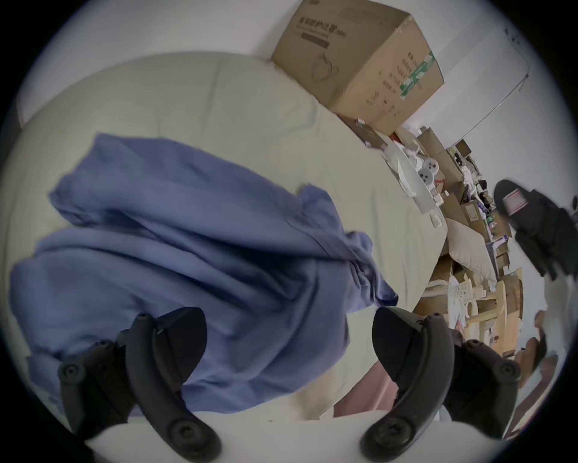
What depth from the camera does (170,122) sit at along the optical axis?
0.197 m

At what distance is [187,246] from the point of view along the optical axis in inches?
5.38

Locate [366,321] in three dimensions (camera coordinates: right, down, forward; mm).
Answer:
(109, 126, 206)

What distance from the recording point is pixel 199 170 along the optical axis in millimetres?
174

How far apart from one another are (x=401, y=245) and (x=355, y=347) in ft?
0.777

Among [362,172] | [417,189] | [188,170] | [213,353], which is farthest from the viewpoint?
[417,189]

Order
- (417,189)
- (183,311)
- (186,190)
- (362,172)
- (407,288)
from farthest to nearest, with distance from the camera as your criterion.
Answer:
(417,189)
(362,172)
(407,288)
(186,190)
(183,311)

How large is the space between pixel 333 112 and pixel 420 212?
17.75 inches

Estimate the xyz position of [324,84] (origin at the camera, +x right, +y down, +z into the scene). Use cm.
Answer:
(12.8, -53.2, 46.0)

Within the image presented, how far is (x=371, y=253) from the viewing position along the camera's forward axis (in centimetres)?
26.0

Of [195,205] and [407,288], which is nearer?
[195,205]

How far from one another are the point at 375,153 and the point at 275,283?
532 mm

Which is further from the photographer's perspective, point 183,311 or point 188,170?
point 188,170

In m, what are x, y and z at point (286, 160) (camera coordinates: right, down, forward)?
(-0.004, -0.117, 0.263)

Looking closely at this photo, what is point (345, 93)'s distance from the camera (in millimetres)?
425

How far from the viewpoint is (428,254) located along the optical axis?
0.376 metres

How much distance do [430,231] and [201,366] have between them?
0.658 metres

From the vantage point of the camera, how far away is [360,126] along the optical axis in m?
0.546

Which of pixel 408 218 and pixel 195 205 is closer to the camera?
pixel 195 205

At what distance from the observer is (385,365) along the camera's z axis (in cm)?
6.4

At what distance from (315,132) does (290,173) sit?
181mm

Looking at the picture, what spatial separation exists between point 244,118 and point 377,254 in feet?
1.135

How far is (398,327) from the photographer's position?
6.5 cm
